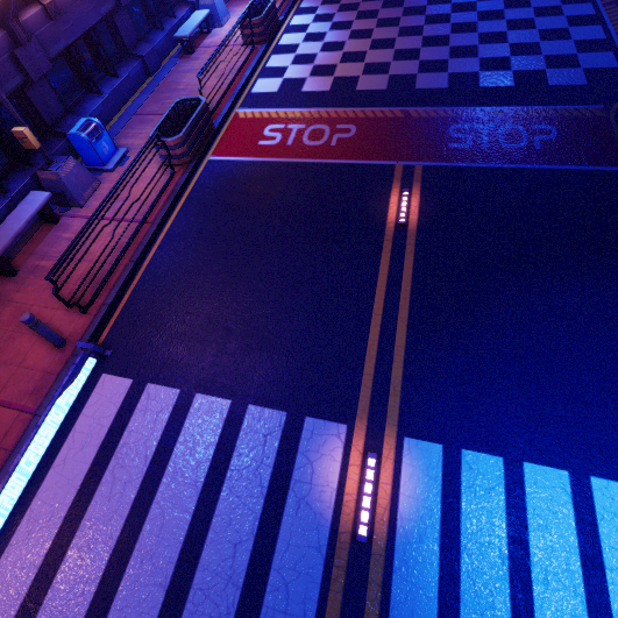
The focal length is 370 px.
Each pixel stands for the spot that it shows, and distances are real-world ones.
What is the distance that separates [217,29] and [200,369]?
1608cm

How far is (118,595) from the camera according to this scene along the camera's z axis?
17.0 ft

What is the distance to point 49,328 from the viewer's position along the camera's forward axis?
7.02 metres

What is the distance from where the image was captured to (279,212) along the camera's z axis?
923 centimetres

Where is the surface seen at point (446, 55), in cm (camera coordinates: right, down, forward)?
(455, -848, 1261)

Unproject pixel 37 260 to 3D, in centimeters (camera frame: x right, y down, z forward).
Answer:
(-681, -123, 893)

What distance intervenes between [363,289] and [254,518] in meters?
4.55

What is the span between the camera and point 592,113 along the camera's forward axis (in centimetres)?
1003

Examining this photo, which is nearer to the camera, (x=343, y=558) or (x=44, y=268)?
(x=343, y=558)

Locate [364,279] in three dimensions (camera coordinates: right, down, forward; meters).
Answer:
(1.14, -0.61, 7.82)

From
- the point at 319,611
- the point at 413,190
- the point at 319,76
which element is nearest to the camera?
the point at 319,611

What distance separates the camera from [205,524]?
18.3ft

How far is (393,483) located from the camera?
5.68 meters

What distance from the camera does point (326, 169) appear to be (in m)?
9.97

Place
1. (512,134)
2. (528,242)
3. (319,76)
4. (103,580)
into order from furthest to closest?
(319,76), (512,134), (528,242), (103,580)

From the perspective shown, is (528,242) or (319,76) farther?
(319,76)

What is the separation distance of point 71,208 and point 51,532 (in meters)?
8.02

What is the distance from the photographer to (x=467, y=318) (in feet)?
23.3

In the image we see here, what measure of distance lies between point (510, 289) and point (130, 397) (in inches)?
295

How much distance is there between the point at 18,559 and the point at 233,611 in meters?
3.51

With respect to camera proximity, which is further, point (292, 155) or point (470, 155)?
point (292, 155)

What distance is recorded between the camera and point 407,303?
7.40 metres

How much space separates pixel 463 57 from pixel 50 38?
12.6 m
